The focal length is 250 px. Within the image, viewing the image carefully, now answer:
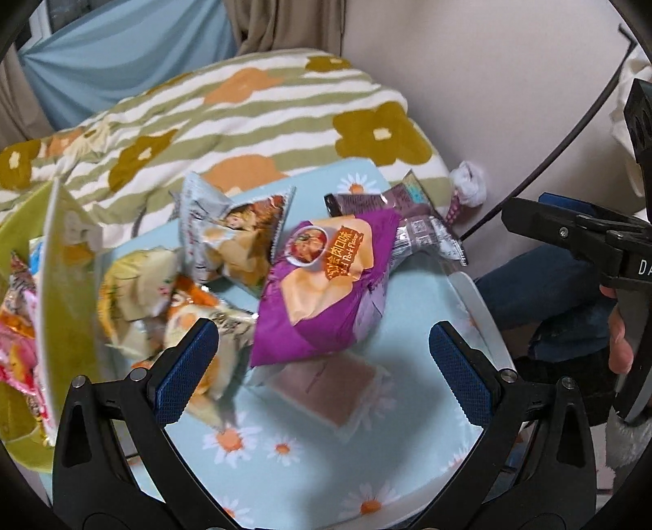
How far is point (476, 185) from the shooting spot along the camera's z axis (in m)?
0.701

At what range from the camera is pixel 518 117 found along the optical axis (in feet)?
1.608

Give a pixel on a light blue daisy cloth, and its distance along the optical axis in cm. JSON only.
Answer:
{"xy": [309, 456], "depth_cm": 17.2}

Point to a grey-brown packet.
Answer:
[412,220]

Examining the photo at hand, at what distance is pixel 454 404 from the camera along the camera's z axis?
18.7cm

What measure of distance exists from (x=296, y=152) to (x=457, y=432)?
0.634m

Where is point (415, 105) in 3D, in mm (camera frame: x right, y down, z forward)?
(378, -628, 879)

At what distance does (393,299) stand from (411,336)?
0.041m

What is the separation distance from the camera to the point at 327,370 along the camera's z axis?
8.26 inches

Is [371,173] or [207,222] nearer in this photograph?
[207,222]

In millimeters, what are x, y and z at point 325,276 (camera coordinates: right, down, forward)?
(0, 14, 162)

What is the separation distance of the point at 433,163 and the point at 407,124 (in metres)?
0.151

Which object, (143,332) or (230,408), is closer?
(143,332)

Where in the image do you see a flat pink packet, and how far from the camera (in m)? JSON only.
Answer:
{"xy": [326, 387], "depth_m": 0.203}

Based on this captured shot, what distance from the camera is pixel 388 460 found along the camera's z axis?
0.545ft

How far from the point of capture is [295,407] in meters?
0.195

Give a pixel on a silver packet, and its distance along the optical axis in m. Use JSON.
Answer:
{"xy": [228, 232], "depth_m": 0.200}

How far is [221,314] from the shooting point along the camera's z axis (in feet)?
0.632

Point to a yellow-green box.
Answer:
(61,285)

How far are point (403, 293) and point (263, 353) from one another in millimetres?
149

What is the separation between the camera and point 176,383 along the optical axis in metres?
0.065

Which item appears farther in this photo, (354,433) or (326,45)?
(326,45)

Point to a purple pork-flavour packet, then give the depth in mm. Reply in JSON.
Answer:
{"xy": [321, 285], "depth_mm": 159}
